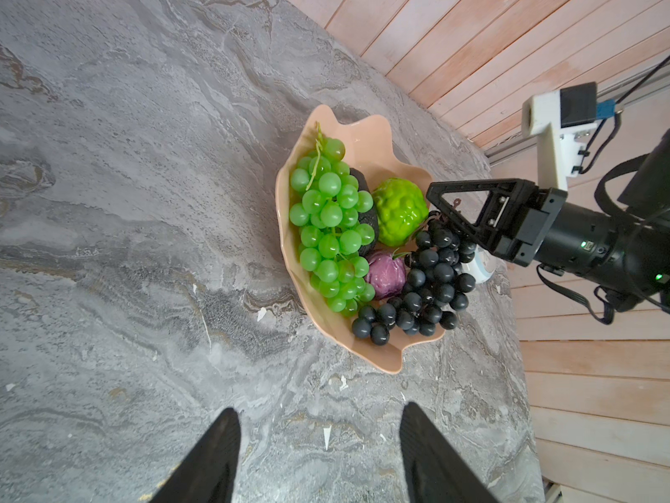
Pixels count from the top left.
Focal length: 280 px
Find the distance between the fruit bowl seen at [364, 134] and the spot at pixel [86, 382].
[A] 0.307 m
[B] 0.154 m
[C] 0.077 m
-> [A]
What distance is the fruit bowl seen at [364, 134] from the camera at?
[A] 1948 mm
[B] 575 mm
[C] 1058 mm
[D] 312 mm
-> [D]
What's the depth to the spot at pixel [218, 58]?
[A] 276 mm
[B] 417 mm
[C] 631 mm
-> [A]
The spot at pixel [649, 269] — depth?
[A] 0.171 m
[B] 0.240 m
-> [B]
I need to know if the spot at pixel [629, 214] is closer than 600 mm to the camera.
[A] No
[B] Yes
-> [B]
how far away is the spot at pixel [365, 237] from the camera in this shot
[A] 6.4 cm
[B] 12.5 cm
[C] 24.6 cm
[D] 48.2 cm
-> [C]
